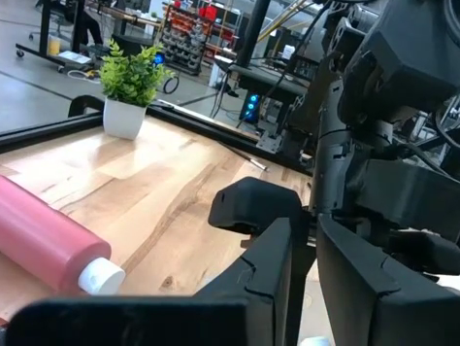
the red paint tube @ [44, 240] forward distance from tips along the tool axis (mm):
115
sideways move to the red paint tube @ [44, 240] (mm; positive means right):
-194
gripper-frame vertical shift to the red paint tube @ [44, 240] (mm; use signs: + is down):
78
